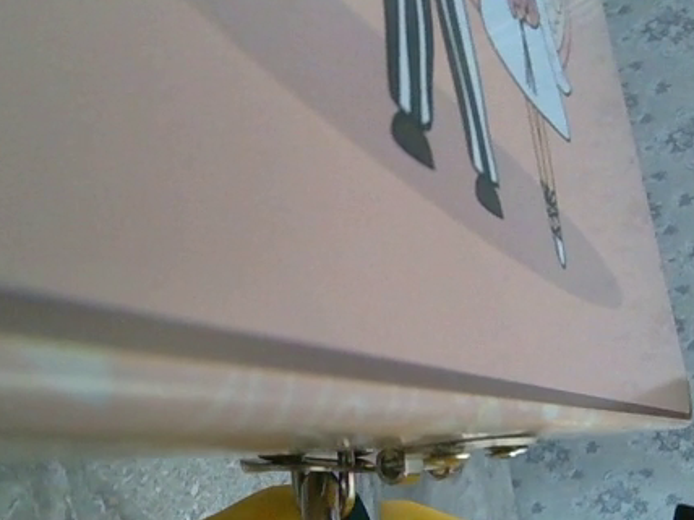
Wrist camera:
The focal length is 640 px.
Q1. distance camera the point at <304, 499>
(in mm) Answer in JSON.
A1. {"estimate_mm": 69}

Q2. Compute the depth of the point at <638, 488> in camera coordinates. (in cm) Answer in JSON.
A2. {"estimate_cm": 62.7}

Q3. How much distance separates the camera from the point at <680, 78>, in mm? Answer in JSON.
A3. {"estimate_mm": 644}

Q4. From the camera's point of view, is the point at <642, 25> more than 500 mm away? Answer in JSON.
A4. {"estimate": true}

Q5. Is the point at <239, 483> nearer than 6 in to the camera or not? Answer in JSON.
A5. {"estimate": false}

